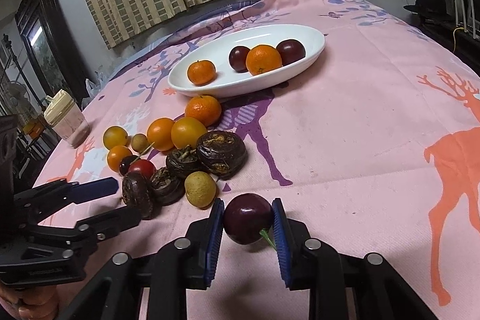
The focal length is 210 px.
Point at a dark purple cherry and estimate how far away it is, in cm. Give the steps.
Position in the image: (244, 214)
Edges: (228, 203), (261, 230)
Apparent span = √((261 − 228)² + (230 − 203)²) = 43 px
Actual span ≈ 2.4 cm
Distance from the camera = focal length × actual span ÷ apparent span = 210 × 2.4 ÷ 43 = 11.7 cm
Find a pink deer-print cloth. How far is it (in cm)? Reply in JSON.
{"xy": [366, 124], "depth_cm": 16.7}
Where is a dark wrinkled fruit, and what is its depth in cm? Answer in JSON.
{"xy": [138, 194], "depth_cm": 15.3}
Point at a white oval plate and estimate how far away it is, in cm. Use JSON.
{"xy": [233, 91], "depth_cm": 23.0}
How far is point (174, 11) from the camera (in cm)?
85.7
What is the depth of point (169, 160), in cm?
17.0
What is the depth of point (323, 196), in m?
0.136
